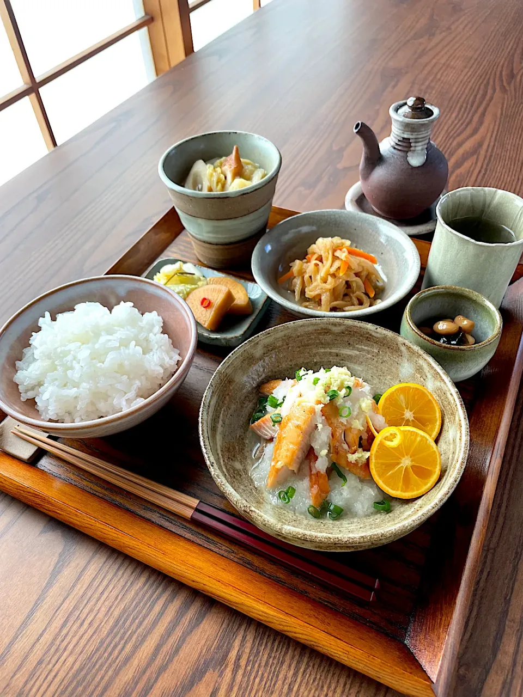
At what distance from the camera does the ceramic teapot @ x=402, y=161 appear, in millimetres?
541 mm.

When you look at this photo, can you tell me which of the two, the wooden chopstick @ x=214, y=520 or the striped ceramic cup @ x=224, y=205, is positioned farther away from the camera that took it?
The striped ceramic cup.

How far should the jaws open to grab the striped ceramic cup @ x=224, y=205, in millimetres?
80 mm.

Judging from the image, how far is the small pickle plate @ x=230, y=321 from the striped ceramic cup @ x=224, y=205, in millimetres?
85 mm.

which one closer to camera, the rice bowl @ x=94, y=361 or the small pickle plate @ x=230, y=321?
The rice bowl.

